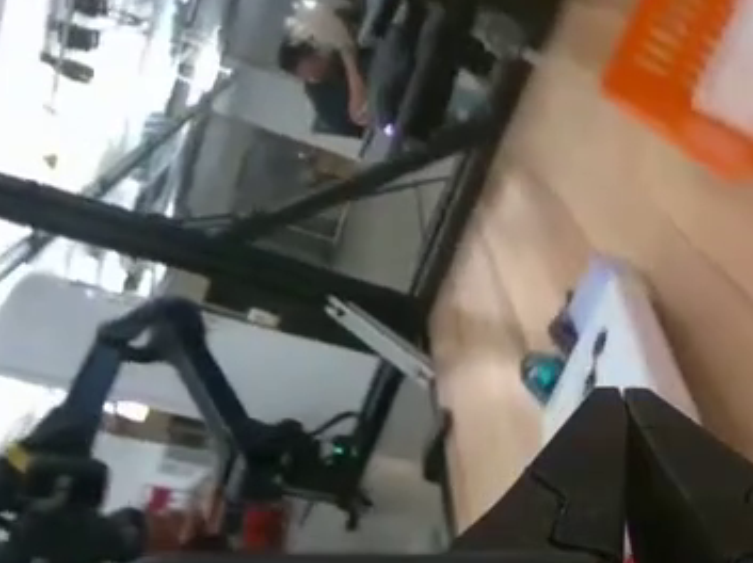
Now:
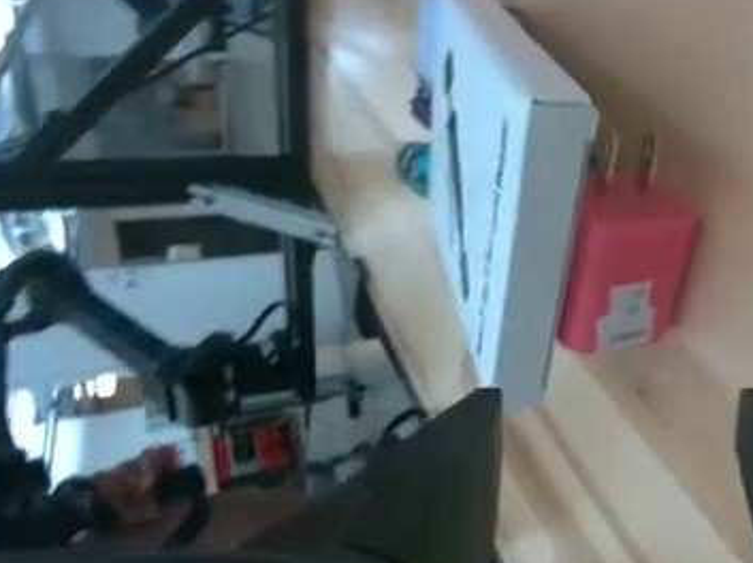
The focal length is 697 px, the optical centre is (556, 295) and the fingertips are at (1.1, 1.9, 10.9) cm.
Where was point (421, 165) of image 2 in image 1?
[541, 372]
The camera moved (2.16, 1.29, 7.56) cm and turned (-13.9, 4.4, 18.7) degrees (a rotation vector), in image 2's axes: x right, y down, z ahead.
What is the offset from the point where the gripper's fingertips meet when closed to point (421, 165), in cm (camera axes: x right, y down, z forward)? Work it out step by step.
Same point in image 1: (541, 372)
Lens distortion: small
Without the rotation = (541, 372) rotated by (13.9, -4.4, -18.7) degrees = (486, 214)
Disparity in x = 486 - 421 = 65 px
Pixels from centre = 486 - 556 = -70 px
Depth = (focal length · move right - pixels from centre · move ahead) / disparity = (697 · 2.16 - (-70) · 7.56) / 65 = (1505.52 - (-529.2)) / 65 = 2034.72 / 65 = 31.3 cm
Right of the camera = (x - centre x) · depth / focal length = (421 - 556) · 31.3 / 697 = -6.1 cm
Down from the camera = (y - centre y) · depth / focal length = (165 - 295) · 31.3 / 697 = -5.8 cm
Offset = (right, down, depth) - fingertips = (-6.1, -5.8, 31.3) - (1.1, 1.9, 10.9) = (-7.2, -7.7, 20.4) cm
Is that point where the fingertips would close? no
